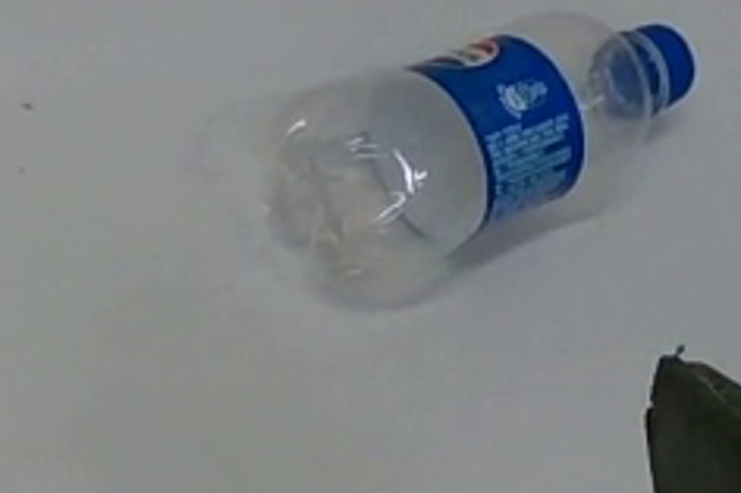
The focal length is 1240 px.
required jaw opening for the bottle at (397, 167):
0.057 m
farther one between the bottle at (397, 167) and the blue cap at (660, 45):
the blue cap
